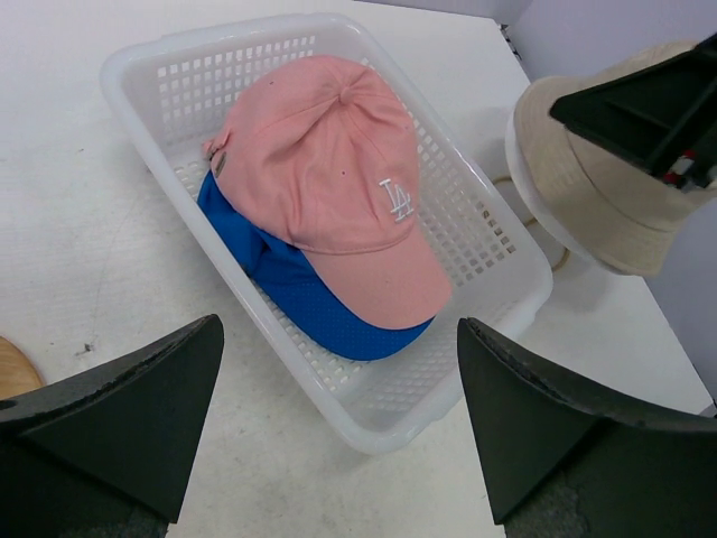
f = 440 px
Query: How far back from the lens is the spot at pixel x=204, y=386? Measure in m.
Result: 0.132m
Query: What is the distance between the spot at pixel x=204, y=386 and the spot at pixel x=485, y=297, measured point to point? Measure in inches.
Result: 13.7in
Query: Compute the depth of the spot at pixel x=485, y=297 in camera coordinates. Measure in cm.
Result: 43.4cm
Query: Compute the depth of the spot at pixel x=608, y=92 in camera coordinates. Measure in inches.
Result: 10.6in
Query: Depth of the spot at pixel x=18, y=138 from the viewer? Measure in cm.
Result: 36.5cm
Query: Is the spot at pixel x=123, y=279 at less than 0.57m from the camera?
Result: yes
